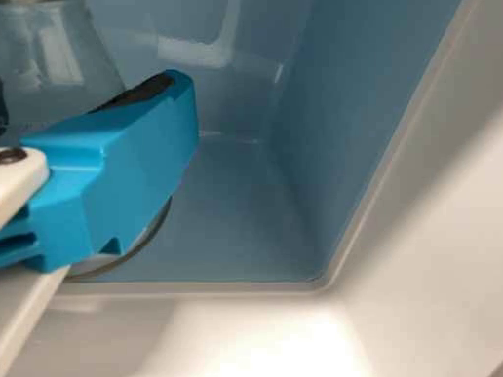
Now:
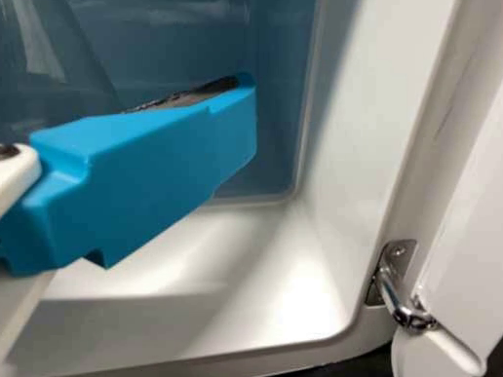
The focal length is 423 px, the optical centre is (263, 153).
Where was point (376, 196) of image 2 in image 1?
[484, 341]
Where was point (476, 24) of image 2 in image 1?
out of view
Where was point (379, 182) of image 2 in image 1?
[492, 329]
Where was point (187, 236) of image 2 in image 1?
[223, 330]
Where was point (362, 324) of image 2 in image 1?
out of view
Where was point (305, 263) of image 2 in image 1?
[349, 372]
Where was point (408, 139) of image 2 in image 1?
out of view
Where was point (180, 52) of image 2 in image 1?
[198, 104]
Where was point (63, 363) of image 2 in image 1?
out of view
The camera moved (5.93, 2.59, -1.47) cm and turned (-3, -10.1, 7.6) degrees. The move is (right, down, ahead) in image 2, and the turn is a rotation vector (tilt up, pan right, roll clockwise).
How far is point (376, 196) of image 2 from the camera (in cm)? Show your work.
Match in image 1: (484, 341)
Lens distortion: small
Without the rotation = (484, 341) rotated by (3, 10.1, -7.6) degrees = (609, 297)
Shift in x = 609 - 376 = 233 px
Pixels from centre = 609 - 263 = 346 px
Depth = (focal length × move right - pixels from centre × move ahead) / shift = (423 × 5.93 - 346 × (-1.47)) / 233 = (2508.39 - (-508.62)) / 233 = 3017.01 / 233 = 12.9 cm
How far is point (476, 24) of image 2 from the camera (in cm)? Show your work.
Match in image 1: out of view, so can't triangulate
Depth by eye ≈ 9.4 cm
